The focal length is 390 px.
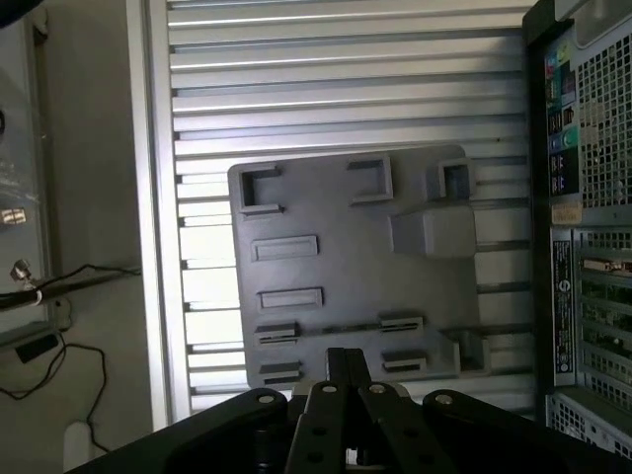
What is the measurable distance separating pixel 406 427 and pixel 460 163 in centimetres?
27.1

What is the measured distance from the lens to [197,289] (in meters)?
0.36

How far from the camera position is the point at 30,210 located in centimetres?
107.3

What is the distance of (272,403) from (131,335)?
129.3 cm

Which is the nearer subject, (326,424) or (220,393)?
(326,424)

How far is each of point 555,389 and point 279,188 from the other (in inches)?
12.04

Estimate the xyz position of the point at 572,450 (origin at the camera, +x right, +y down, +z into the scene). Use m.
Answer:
(0.052, 0.043, 0.078)

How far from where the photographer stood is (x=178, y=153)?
361 millimetres

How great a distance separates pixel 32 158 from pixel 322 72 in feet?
3.54

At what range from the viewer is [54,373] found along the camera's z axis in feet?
4.07

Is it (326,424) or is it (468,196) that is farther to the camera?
(468,196)

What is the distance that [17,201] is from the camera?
3.482 feet

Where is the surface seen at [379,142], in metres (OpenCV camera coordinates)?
(0.059, -0.091, 0.359)

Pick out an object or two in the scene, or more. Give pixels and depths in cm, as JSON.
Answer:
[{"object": "grey fixture plate", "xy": [337, 258], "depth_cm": 35.2}]

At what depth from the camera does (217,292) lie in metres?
0.36

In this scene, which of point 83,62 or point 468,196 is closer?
point 468,196

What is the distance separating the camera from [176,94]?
0.36 metres

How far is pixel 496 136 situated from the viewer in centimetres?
36.0
